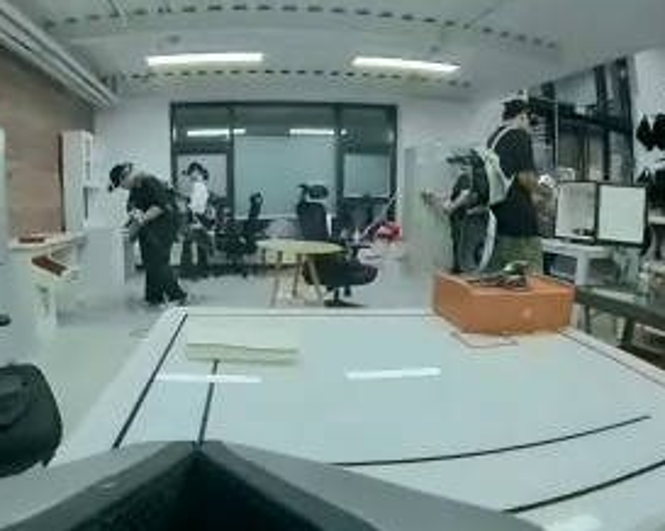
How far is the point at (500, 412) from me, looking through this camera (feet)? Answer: 1.4 feet.
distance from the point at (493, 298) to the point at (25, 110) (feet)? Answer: 12.9 feet.
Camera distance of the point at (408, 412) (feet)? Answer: 1.3 feet.
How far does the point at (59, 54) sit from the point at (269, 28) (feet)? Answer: 6.7 feet.
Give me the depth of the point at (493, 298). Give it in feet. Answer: 2.2 feet.
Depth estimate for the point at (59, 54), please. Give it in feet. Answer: 8.2 feet.
